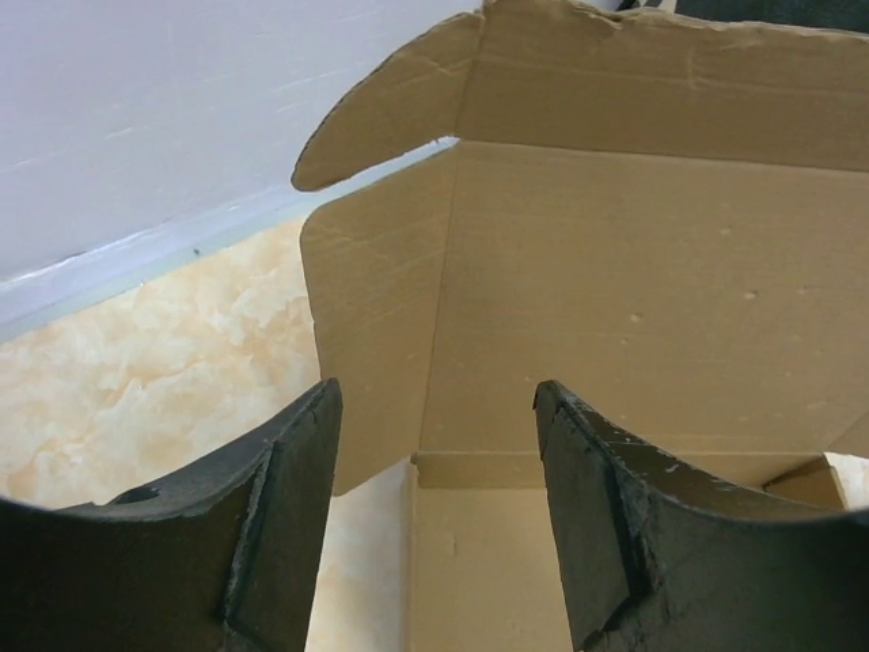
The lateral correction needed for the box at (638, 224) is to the right.
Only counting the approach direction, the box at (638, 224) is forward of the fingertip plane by six centimetres.
